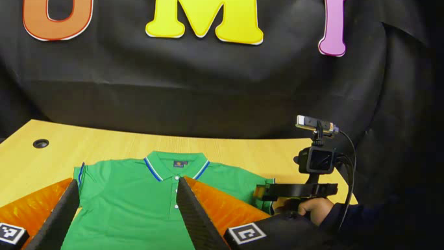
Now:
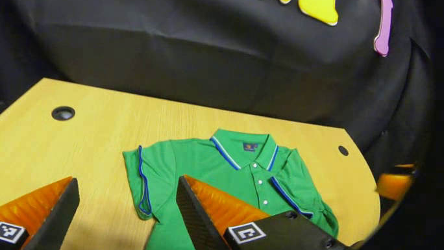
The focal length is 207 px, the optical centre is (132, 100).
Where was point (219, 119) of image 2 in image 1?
[160, 143]
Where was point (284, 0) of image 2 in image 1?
[200, 34]
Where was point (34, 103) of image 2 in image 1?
[21, 137]
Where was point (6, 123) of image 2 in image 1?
[2, 150]
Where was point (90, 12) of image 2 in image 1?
[55, 70]
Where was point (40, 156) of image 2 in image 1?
[22, 170]
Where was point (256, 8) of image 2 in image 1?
[175, 49]
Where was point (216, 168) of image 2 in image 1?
[140, 179]
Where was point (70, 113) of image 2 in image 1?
[45, 143]
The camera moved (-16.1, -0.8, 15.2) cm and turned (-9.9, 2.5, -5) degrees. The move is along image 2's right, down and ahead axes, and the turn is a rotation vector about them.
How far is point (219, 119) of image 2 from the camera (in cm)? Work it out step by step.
Same point in image 1: (160, 143)
Lens distortion: too large to triangulate
Depth by eye ≈ 46.1 cm
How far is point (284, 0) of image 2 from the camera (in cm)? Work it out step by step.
Same point in image 1: (200, 34)
Lens distortion: too large to triangulate
Depth by eye ≈ 32.5 cm
